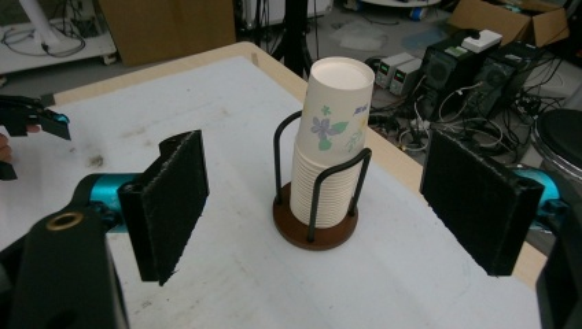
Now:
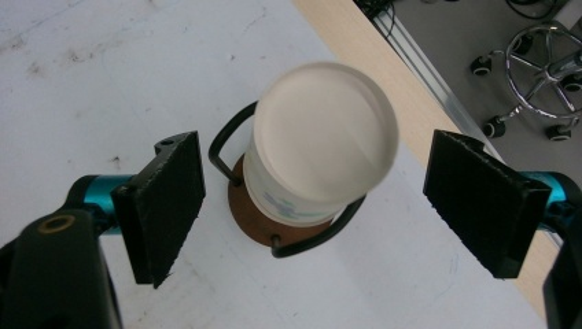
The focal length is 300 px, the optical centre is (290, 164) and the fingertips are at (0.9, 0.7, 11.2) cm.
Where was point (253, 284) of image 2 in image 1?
[292, 280]
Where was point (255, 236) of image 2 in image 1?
[294, 242]
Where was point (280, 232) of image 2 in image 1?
[314, 235]
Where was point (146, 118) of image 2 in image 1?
[215, 168]
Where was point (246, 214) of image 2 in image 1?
[288, 226]
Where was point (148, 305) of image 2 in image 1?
[201, 294]
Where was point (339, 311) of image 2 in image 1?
[372, 306]
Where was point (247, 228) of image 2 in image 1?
[288, 237]
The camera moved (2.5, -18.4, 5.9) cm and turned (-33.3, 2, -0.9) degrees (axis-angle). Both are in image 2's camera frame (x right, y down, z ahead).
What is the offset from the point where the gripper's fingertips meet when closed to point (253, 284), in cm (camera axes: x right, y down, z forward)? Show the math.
Match in image 1: (292, 280)
Lens distortion: small
With the camera's turn undone = (292, 280) rotated by (33.3, -2, 0.9) degrees = (281, 99)
Parallax in y = 99 - 284 = -185 px
Pixels from centre = 99 - 164 = -65 px
Depth = (focal length * move down - pixels from centre * move ahead) / parallax = (300 * (-18.4) - (-65) * 5.9) / (-185) = (-5520 - (-383.5)) / (-185) = -5136.5 / (-185) = 27.8 cm
Right of the camera ~ -3.5 cm
Down from the camera ~ 11.3 cm
Offset = (right, down, depth) - fingertips = (-3.5, 11.3, 27.8) - (0.9, 0.7, 11.2) = (-4.4, 10.6, 16.6) cm
Between the fingers? no
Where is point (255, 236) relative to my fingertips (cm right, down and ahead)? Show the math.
Match in image 1: (294, 242)
Lens distortion: small
With the camera's turn undone = (294, 242) rotated by (33.3, -2, 0.9) degrees = (283, 62)
Parallax in y = 62 - 236 = -174 px
Pixels from centre = 62 - 164 = -102 px
Depth = (focal length * move down - pixels from centre * move ahead) / parallax = (300 * (-18.4) - (-102) * 5.9) / (-174) = (-5520 - (-601.8)) / (-174) = -4918.2 / (-174) = 28.3 cm
Right of the camera = (x - centre x) * depth / focal length = (255 - 290) * 28.3 / 300 = -3.3 cm
Down from the camera = (y - centre y) * depth / focal length = (236 - 164) * 28.3 / 300 = 6.8 cm
Offset = (right, down, depth) - fingertips = (-3.3, 6.8, 28.3) - (0.9, 0.7, 11.2) = (-4.2, 6.1, 17.1) cm
Between the fingers? no
